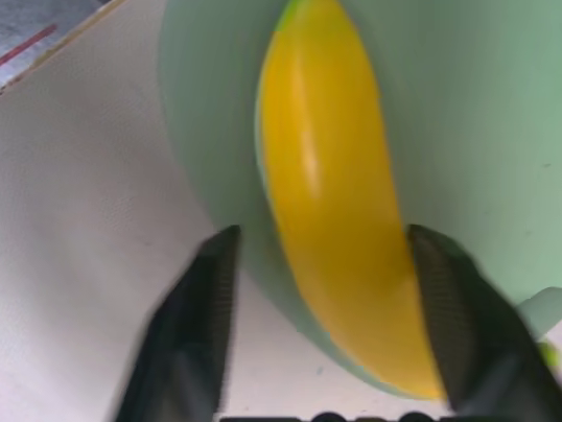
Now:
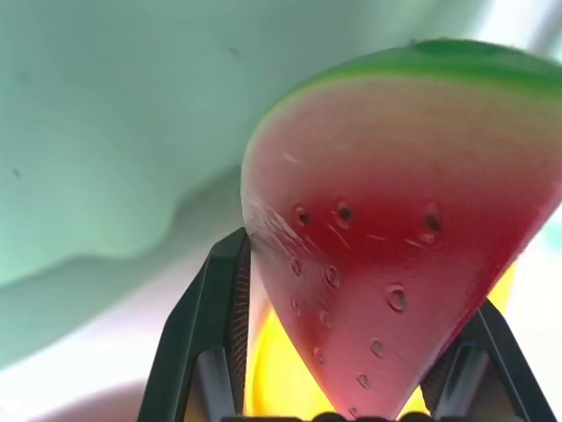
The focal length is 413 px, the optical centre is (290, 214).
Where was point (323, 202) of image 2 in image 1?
moved
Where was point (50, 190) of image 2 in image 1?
[539, 262]
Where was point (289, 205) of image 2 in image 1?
moved
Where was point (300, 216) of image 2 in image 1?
moved
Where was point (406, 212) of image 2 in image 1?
moved
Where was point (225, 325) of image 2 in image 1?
on the gripper
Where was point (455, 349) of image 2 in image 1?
on the gripper
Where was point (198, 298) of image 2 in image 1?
on the gripper
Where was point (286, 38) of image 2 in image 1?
out of view
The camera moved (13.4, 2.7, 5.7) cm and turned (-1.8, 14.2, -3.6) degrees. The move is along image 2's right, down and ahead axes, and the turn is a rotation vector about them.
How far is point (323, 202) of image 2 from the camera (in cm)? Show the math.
Match in image 1: it moved, so can't triangulate
Depth ~ 8.6 cm
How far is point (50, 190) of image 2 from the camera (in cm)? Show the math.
Match in image 1: (539, 262)
Lens distortion: small
Corrected for the turn = (539, 262) rotated by (1.8, -14.2, 3.6) degrees = (412, 255)
Disparity in x = 412 - 50 = 362 px
Pixels from centre = 412 - 290 = 122 px
Depth = (focal length * move right - pixels from centre * move ahead) / disparity = (413 * 13.4 - 122 * 5.7) / 362 = (5534.2 - 695.4) / 362 = 4838.8 / 362 = 13.4 cm
